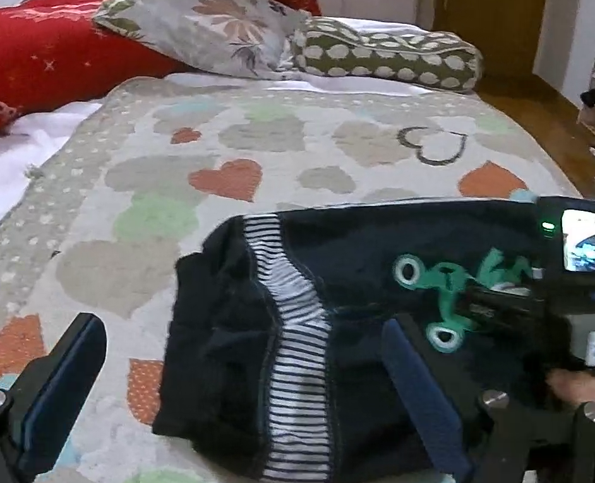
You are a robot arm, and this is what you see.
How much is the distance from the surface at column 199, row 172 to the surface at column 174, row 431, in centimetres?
33.4 centimetres

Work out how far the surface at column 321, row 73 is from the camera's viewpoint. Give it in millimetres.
754 millimetres

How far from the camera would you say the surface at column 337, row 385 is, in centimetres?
26.5 centimetres

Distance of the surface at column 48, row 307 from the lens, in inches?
11.9 inches

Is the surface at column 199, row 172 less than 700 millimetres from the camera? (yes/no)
yes

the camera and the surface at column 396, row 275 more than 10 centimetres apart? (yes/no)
yes

